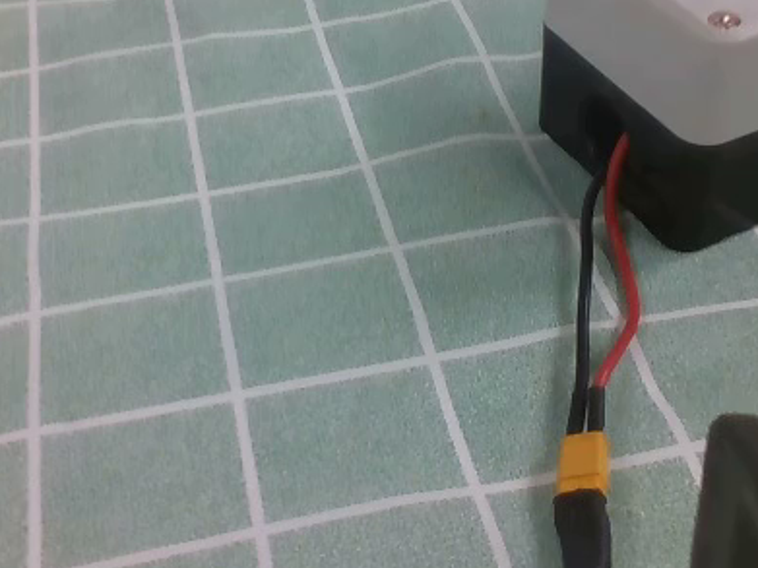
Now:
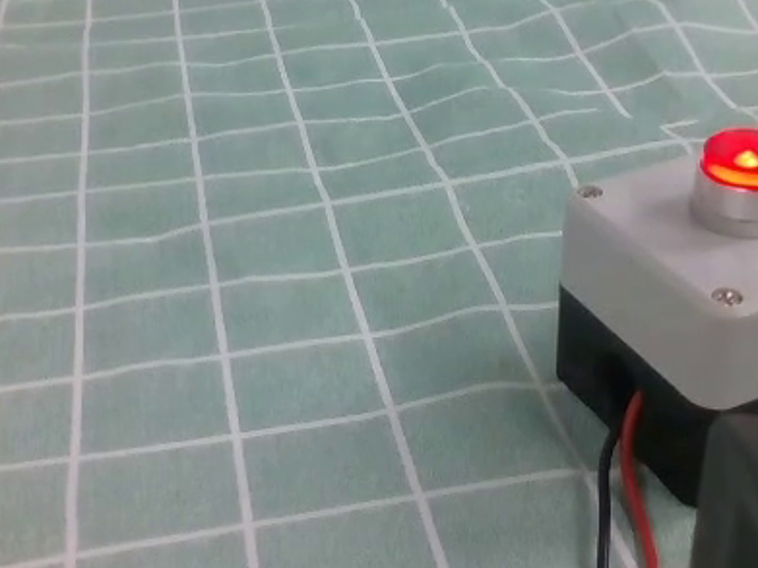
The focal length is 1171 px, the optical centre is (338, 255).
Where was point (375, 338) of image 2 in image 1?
[348, 93]
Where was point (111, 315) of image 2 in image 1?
[68, 75]
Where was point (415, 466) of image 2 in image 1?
[391, 219]
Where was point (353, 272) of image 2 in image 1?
[325, 27]
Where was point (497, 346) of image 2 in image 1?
[477, 97]
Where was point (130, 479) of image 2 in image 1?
[94, 239]
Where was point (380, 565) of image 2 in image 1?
[355, 315]
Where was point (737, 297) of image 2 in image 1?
[735, 20]
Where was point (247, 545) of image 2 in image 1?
[217, 300]
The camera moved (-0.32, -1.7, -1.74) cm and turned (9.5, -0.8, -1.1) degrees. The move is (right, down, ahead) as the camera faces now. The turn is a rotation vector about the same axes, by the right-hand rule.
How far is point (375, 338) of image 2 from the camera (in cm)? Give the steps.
Same point in image 1: (348, 93)
Lens distortion: small
Corrected for the turn = (348, 93) rotated by (-9.5, 0.8, 1.1) degrees = (365, 289)
Disparity in y = 289 − 338 = -49 px
Pixels from centre = 289 − 255 = 34 px
Depth = (focal length × move down − pixels from centre × move ahead) ÷ disparity = (1171 × (-1.7) − 34 × (-1.74)) ÷ (-49) = (-1990.7 − (-59.16)) ÷ (-49) = -1931.54 ÷ (-49) = 39.4 cm
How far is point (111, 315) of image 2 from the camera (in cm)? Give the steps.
Same point in image 1: (68, 75)
Lens distortion: small
Corrected for the turn = (68, 75) rotated by (-9.5, 0.8, 1.1) degrees = (90, 266)
Disparity in y = 266 − 315 = -49 px
Pixels from centre = 266 − 255 = 11 px
Depth = (focal length × move down − pixels from centre × move ahead) ÷ disparity = (1171 × (-1.7) − 11 × (-1.74)) ÷ (-49) = (-1990.7 − (-19.14)) ÷ (-49) = -1971.56 ÷ (-49) = 40.2 cm
